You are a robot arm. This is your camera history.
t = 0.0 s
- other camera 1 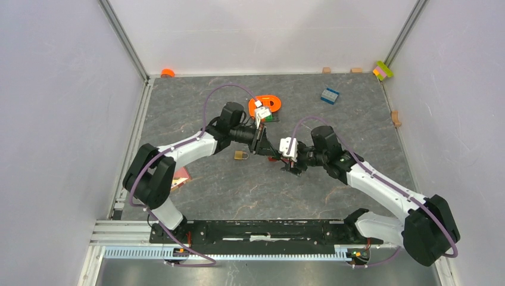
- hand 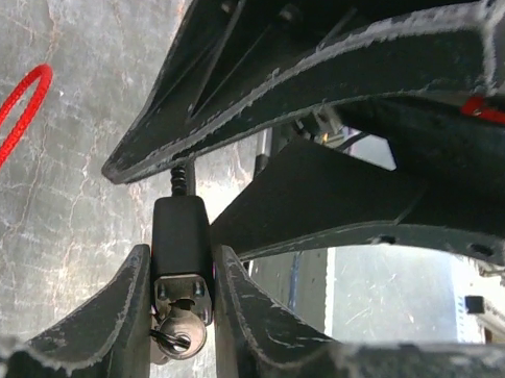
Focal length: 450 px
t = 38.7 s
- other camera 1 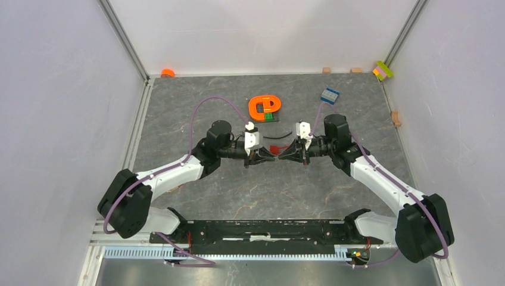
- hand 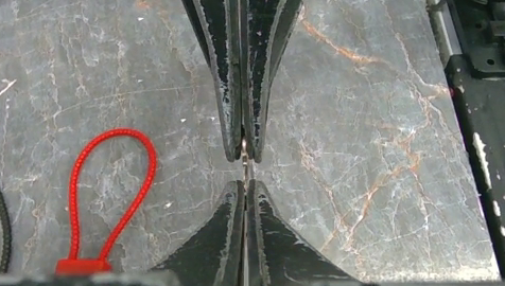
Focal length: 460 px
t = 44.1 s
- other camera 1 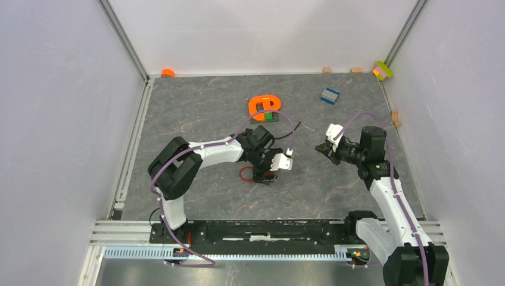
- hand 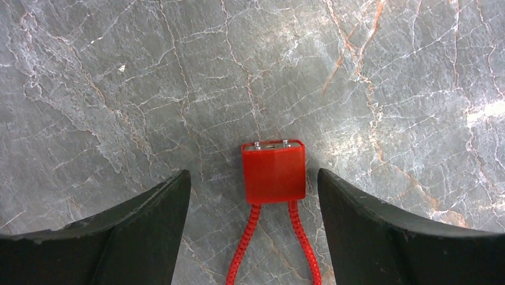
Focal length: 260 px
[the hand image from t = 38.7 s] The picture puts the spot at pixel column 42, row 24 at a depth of 0.43 m.
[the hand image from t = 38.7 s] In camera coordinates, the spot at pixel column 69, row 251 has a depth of 0.32 m.
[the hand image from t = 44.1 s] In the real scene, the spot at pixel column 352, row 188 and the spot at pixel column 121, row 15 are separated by 0.15 m, point to point.
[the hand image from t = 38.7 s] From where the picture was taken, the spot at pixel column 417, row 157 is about 0.34 m away.
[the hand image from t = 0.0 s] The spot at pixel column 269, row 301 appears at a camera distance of 0.10 m.
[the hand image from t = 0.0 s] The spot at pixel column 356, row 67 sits 0.12 m from the camera.
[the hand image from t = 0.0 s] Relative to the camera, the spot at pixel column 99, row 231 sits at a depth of 0.29 m.
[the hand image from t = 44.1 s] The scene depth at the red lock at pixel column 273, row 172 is 0.14 m.
